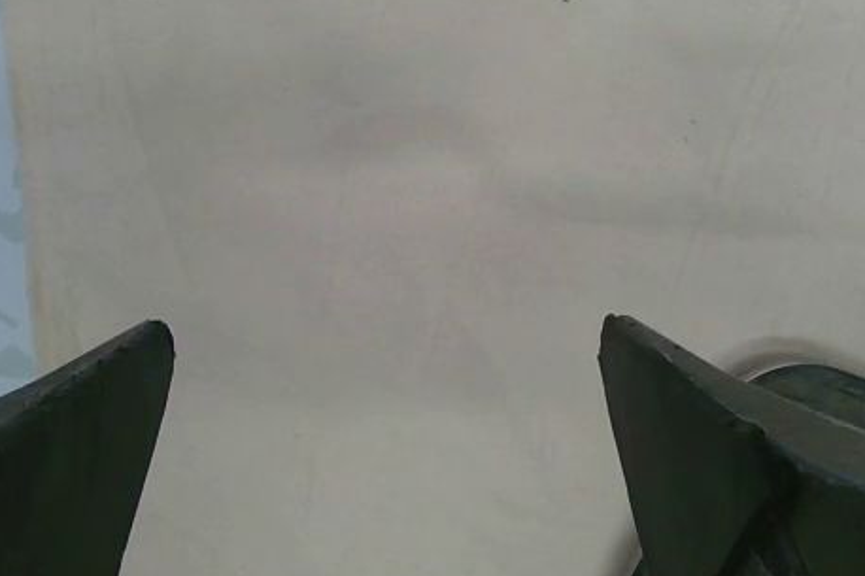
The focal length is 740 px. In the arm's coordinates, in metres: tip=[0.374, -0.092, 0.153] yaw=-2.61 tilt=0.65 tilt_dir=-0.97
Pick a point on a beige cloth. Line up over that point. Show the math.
Beige cloth: at (337, 138)
Spot straight below the gripper: (421, 200)
Gap right in the image ≈ -0.032 m
Gap up in the image ≈ 0.024 m
Image right, in the arm's axes = (cos(yaw), sin(yaw)) = (cos(-2.61), sin(-2.61)) = (-0.862, -0.507)
Image up, in the arm's axes = (-sin(yaw), cos(yaw)) = (0.507, -0.862)
Move = gap right × image right + gap up × image up = -0.032 × (-0.862, -0.507) + 0.024 × (0.507, -0.862) = (0.040, -0.004) m
Goal = tip + move = (0.374, -0.092) + (0.040, -0.004) = (0.414, -0.096) m
Distance to move = √(0.040² + (-0.004)²) = 0.040 m
Already lined up (within 0.02 m)? 0.040 ≥ 0.02, so no
